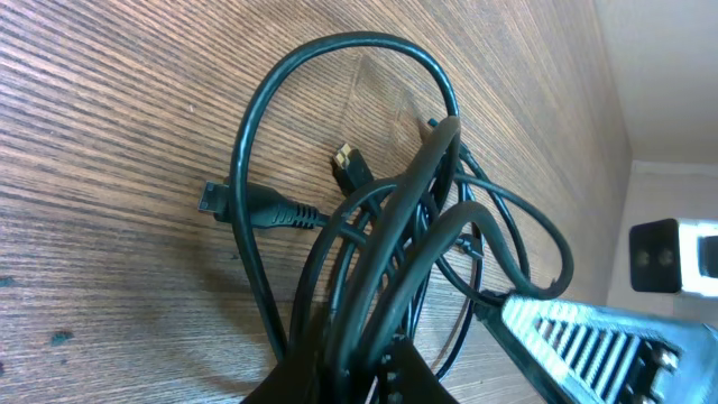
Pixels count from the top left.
Taken left-right from the claw, the black plug near (275, 211) is located 0.032 m left.
Aligning the fingers with the black plug near (275, 211), as seen in the wrist camera, takes a vertical move of 0.008 m up.
The estimated depth of the black plug near (275, 211) from the camera is 0.140 m.
